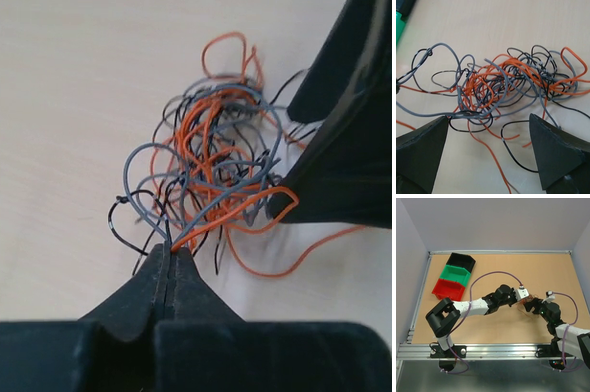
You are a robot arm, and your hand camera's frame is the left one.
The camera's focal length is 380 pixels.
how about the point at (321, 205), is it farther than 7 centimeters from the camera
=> yes
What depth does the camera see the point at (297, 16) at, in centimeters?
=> ~28.6 centimeters
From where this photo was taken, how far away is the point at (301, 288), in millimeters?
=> ~235 millimeters
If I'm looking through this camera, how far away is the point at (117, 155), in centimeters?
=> ~29.6 centimeters
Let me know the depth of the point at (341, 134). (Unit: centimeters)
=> ~12.9 centimeters
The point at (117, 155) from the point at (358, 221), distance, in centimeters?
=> ~19.7 centimeters
